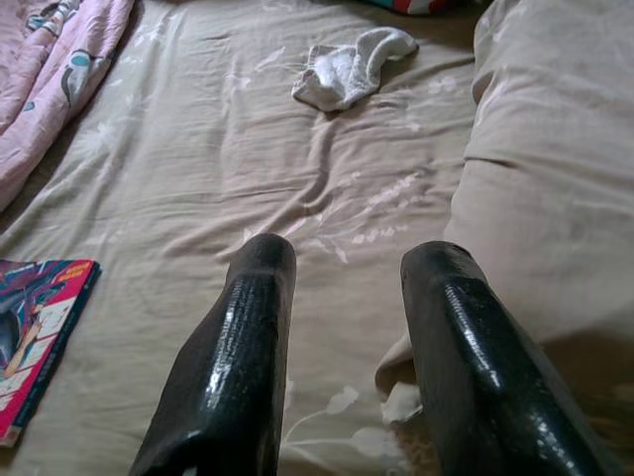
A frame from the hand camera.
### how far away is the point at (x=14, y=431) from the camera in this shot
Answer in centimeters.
37.4 centimeters.

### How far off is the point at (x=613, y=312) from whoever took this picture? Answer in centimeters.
24.3 centimeters.

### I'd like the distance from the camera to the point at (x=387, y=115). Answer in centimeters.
57.4 centimeters.

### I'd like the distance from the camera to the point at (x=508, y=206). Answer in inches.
12.2 inches.

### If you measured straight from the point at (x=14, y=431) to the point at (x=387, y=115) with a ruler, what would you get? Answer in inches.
22.5 inches.

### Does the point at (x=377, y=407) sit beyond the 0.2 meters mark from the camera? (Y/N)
Y.

